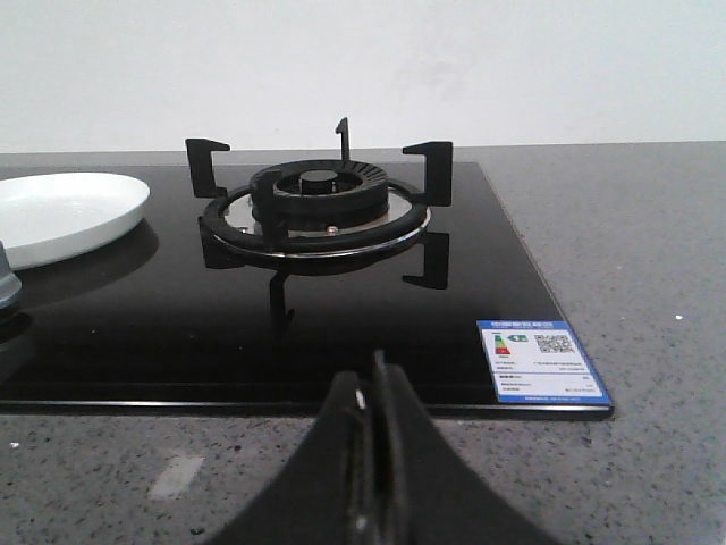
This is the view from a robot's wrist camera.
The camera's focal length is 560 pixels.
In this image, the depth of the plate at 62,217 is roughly 46.3 cm.
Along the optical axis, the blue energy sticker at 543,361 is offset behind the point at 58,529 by 7.0 cm.
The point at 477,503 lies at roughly 6.5 cm from the camera.
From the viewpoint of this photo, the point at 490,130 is 70.4 cm away.
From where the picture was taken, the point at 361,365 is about 26.5 cm away.
